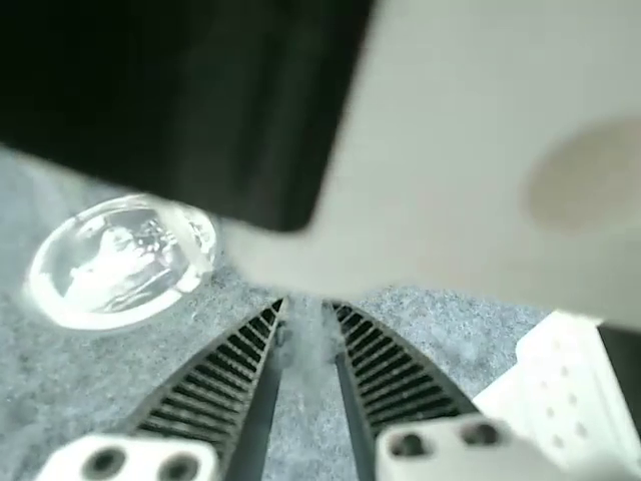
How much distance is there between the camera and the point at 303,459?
0.638ft

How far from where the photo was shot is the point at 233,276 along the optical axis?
0.814ft

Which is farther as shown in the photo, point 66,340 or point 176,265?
point 176,265

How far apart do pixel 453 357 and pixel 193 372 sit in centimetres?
17.8

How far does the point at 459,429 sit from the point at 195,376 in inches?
2.11

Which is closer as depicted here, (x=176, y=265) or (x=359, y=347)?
(x=359, y=347)

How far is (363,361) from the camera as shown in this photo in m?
0.107

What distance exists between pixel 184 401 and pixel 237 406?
1.0 cm

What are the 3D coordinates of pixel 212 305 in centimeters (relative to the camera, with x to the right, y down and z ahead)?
(-5.5, 3.4, 23.3)

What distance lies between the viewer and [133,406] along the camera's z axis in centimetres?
19.1

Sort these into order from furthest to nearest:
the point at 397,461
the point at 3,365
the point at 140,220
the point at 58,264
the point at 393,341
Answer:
the point at 140,220 → the point at 58,264 → the point at 3,365 → the point at 393,341 → the point at 397,461

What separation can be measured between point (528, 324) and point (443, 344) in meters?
0.062

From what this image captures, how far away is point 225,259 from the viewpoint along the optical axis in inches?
10.03

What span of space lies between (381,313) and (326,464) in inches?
3.35

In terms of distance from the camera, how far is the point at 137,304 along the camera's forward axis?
22.4cm

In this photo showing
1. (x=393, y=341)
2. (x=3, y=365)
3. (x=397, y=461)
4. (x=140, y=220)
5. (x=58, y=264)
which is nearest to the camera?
(x=397, y=461)

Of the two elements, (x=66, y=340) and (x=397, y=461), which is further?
(x=66, y=340)

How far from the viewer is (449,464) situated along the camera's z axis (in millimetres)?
72

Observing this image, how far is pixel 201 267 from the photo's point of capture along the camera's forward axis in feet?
0.814

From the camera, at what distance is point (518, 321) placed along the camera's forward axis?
270mm

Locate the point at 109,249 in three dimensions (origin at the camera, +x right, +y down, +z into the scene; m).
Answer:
(-0.112, 0.005, 0.242)

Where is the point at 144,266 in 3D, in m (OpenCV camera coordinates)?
(-0.093, 0.014, 0.239)

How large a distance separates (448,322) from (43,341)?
203 millimetres
